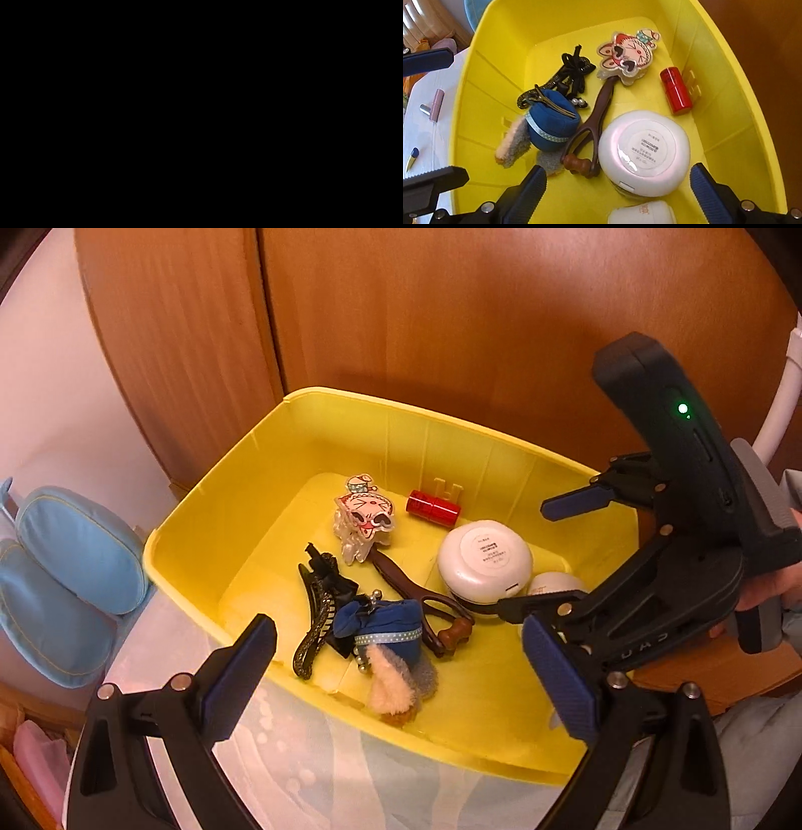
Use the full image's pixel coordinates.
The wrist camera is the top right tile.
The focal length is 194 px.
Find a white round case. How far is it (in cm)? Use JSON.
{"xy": [645, 149], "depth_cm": 16.4}
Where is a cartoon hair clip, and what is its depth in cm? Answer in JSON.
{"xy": [628, 54], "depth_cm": 23.1}
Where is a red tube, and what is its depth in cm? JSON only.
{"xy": [676, 90], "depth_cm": 21.6}
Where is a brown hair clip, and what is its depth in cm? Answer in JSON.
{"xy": [594, 117], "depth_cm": 21.1}
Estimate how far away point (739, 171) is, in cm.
13.2
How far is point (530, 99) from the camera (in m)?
0.17
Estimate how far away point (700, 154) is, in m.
0.21
